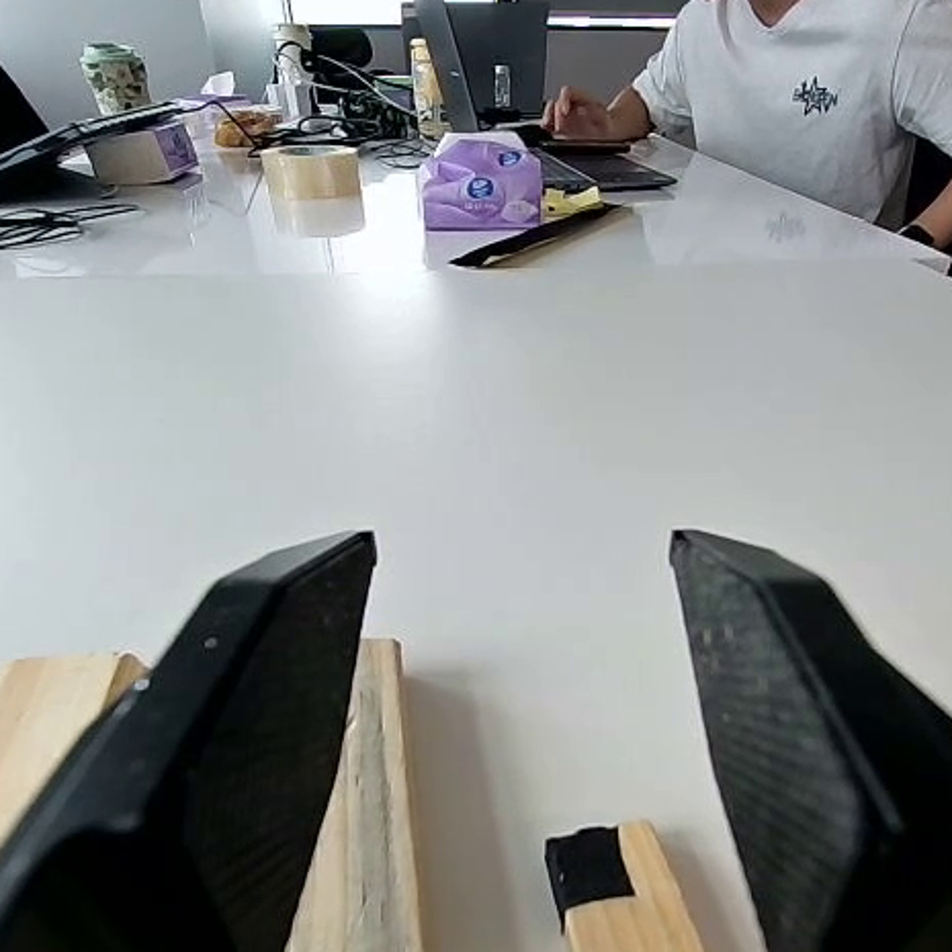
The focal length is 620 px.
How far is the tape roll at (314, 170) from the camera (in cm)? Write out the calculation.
Physical size ≈ 10.7 cm
Edge pixels: (265, 172), (359, 172)
Size in pixels = 359 - 265 = 94 px
Distance from the camera = focal length * physical size / size in pixels = 620 * 10.7 / 94 = 70.6 cm
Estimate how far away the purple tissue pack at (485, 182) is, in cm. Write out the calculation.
Physical size ≈ 11.3 cm
Edge pixels: (420, 182), (541, 182)
Size in pixels = 541 - 420 = 121 px
Distance from the camera = focal length * physical size / size in pixels = 620 * 11.3 / 121 = 57.9 cm
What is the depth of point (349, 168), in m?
0.727
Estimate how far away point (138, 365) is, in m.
0.347
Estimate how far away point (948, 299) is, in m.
0.432
